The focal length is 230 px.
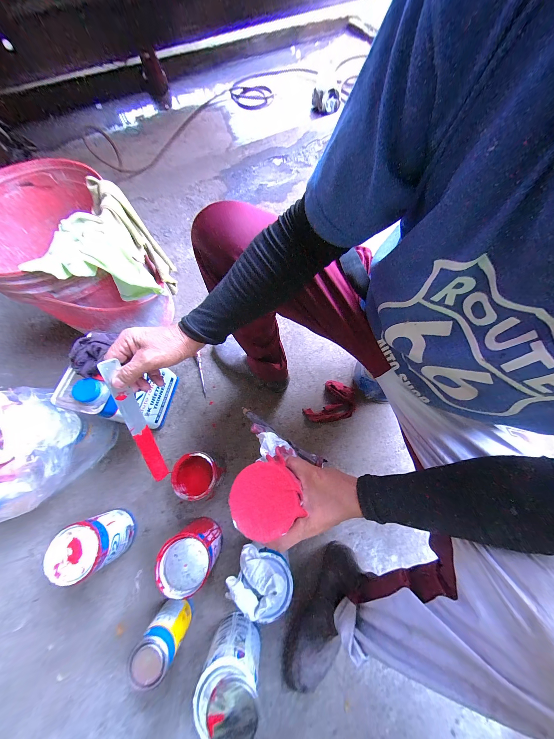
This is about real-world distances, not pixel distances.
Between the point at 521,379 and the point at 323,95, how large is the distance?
2.035 m

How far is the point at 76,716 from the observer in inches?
18.93

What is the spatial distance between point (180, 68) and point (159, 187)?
3.964ft

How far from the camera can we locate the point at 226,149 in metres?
1.228

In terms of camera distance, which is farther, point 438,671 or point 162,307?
point 162,307

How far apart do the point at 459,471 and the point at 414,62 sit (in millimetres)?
371

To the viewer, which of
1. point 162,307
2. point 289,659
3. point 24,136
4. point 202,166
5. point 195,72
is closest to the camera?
point 289,659

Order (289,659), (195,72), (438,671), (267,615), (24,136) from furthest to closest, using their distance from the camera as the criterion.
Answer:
(195,72) → (24,136) → (289,659) → (267,615) → (438,671)

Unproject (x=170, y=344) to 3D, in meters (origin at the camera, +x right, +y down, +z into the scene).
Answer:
(-0.144, -0.034, 0.315)

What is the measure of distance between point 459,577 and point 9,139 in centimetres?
234.7

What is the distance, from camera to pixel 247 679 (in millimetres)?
402

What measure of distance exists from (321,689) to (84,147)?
2.260 meters

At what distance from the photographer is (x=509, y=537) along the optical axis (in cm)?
24.1

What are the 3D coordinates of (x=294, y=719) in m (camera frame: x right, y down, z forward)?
(0.035, 0.721, 0.479)

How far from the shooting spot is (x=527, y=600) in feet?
0.728

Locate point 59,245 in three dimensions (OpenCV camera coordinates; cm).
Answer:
(-38.3, -21.9, 41.0)

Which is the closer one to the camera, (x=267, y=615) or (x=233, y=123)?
(x=267, y=615)

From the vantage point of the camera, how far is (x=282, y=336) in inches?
30.36

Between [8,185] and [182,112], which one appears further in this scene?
[182,112]

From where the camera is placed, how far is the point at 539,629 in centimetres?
21.0

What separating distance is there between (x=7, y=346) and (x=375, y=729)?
1.380m

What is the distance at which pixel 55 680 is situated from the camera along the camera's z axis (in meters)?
0.496

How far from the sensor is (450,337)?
219 millimetres
